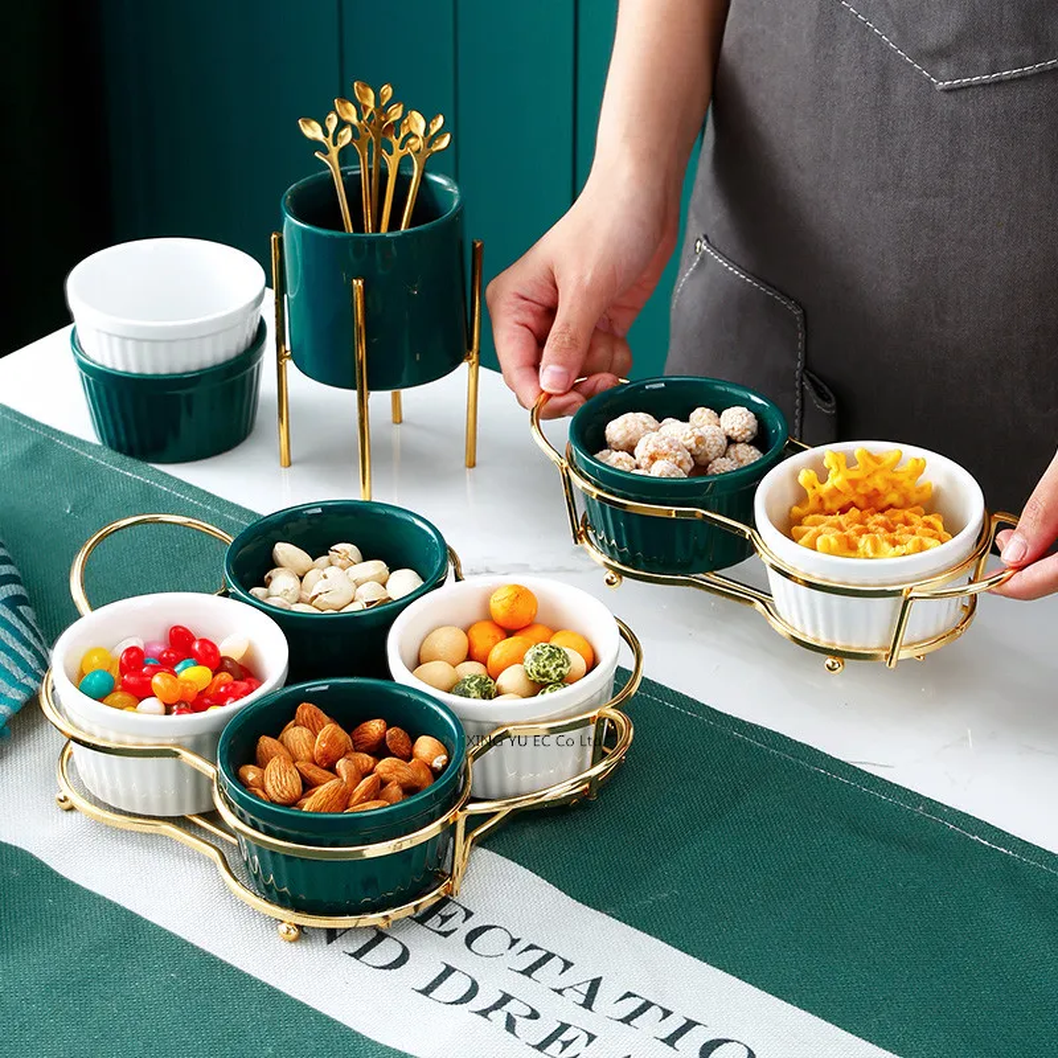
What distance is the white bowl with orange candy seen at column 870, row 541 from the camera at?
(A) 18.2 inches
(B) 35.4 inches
(B)
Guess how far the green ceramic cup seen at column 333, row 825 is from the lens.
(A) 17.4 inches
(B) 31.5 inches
(B)
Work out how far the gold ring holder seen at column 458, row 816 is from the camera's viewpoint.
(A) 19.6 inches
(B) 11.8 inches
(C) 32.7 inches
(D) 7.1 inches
(C)
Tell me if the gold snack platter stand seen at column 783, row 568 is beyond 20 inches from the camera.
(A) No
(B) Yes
(B)
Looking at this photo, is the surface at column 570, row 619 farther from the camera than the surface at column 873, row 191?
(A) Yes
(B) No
(B)
